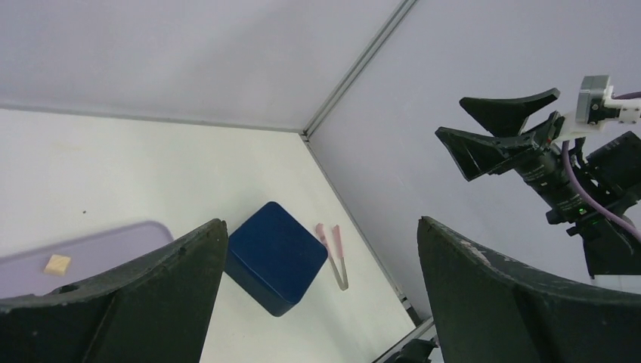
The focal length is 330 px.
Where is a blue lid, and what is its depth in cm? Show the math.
Location: (281, 253)
Opposite edges: (246, 221), (311, 281)
Apparent size = sqrt((311 - 246)^2 + (281 - 221)^2) = 88 px
Real size: about 18.0 cm
Depth = focal length * real size / apparent size = 330 * 18.0 / 88 = 67.5 cm
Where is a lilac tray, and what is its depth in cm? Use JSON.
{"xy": [100, 251], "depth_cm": 53.4}
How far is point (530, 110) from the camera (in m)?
0.44
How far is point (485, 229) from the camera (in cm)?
82.2
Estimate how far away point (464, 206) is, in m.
0.85
